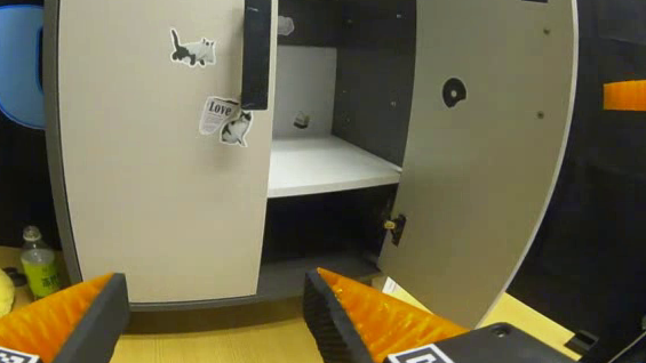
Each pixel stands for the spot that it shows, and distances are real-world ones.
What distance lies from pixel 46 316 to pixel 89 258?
1.236 ft

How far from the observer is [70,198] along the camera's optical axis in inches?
14.17

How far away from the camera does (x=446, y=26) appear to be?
45.0 cm

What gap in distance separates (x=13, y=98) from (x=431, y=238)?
2.775 feet

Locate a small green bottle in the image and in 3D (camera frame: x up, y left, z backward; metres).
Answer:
[40,265], at (-0.195, 0.451, -0.474)

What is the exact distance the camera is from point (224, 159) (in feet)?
1.392

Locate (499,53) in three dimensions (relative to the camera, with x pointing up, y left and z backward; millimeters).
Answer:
(154, -225, -385)

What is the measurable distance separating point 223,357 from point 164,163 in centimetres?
41.4

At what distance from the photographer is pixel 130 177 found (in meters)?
0.383

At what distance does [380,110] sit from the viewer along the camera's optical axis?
65.0 cm

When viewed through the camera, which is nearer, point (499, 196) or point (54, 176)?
point (54, 176)

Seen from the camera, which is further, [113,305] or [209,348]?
[209,348]

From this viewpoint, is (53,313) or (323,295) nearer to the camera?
(53,313)

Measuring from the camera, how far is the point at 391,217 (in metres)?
0.647

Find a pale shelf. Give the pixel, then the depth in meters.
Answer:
[335, 166], 0.607 meters

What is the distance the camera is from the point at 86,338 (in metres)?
0.093

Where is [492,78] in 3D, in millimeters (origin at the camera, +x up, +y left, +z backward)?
(126, -218, -406)

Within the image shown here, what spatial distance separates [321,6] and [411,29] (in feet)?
0.846

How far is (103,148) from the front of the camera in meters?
0.355
